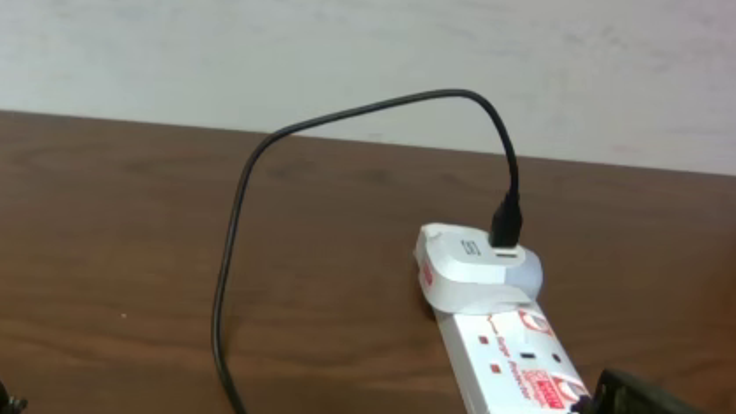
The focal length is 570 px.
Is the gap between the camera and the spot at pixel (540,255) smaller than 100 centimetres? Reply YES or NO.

YES

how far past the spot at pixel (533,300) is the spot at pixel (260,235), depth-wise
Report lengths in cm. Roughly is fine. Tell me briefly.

About 7 centimetres.

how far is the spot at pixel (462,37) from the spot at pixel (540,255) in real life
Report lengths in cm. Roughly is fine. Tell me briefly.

~24 centimetres

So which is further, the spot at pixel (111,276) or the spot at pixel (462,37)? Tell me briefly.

Looks like the spot at pixel (462,37).

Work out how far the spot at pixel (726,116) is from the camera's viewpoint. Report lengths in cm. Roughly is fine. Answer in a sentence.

I'd estimate 68 centimetres.

